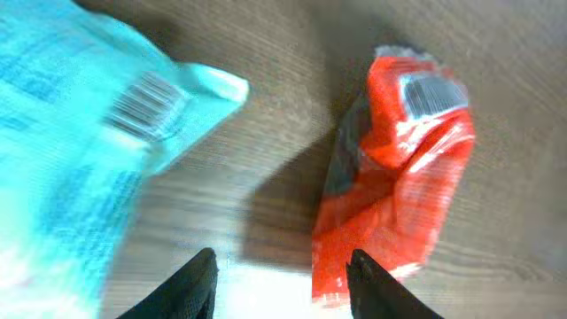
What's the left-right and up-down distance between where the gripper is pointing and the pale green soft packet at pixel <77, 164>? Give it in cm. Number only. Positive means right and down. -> [-5.2, -3.9]
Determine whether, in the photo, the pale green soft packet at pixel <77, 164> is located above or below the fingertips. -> above
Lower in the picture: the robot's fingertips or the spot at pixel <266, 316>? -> the spot at pixel <266, 316>
